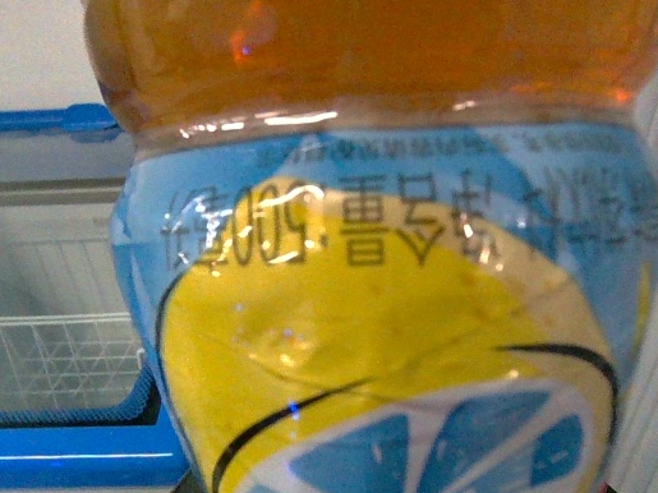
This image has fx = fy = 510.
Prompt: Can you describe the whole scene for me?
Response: A bottle of amber liquid fills most of the view, with a blue and yellow label whose printing appears upside down. Behind it on the left is a pale unit with blue trim and a white wire basket or rack inside. The background on the right is pale with faint vertical lines.

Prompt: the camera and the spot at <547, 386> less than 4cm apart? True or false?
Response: False

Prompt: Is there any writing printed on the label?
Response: Yes, there is.

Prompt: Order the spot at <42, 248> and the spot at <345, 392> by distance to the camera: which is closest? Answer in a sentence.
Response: Of the spot at <42, 248> and the spot at <345, 392>, the lower depth value goes to the spot at <345, 392>.

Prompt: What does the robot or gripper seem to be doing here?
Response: It seems to be holding or moving in on a bottled drink, which is right up against the camera.

